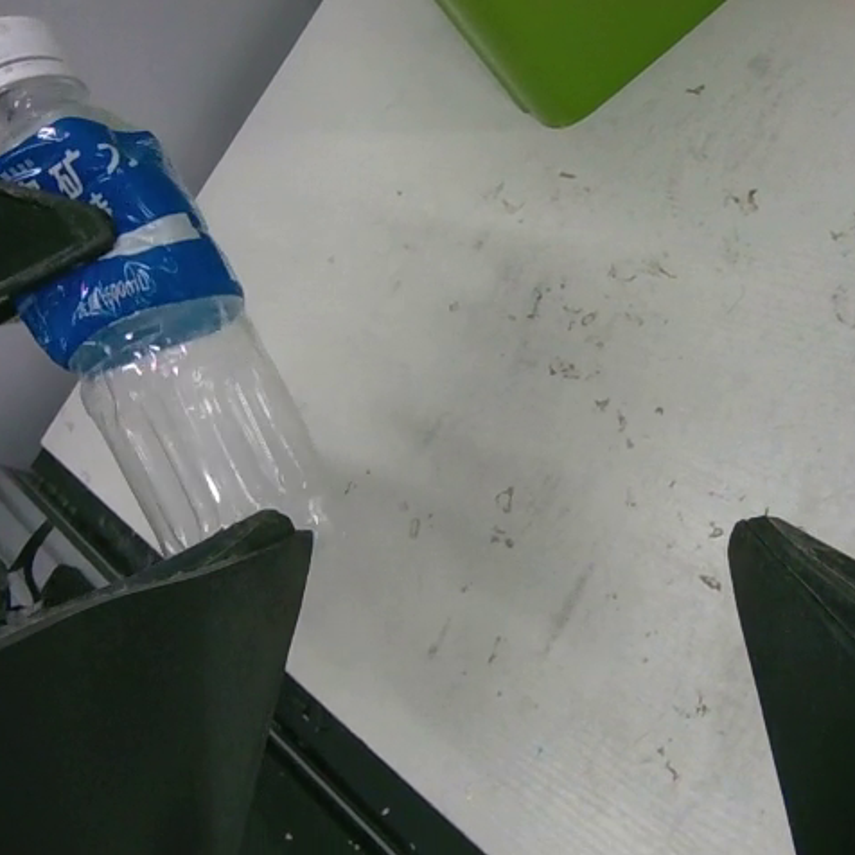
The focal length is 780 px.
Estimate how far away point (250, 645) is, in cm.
12.0
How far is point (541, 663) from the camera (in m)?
0.374
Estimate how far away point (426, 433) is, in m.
0.466
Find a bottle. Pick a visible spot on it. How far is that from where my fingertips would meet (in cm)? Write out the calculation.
Where the fingertips would meet: pixel (515, 525), depth ≈ 14.9 cm
Bottle: pixel (137, 322), depth ≈ 25.9 cm
Ahead = object depth − fingertip depth = 25.9 − 14.9 = 11.0 cm
Right of the fingertips ≈ -12.8 cm
Down from the fingertips ≈ -5.4 cm
Distance = √(ahead² + right² + down²) = √(11.0² + (-12.8)² + (-5.4)²) = 17.7 cm
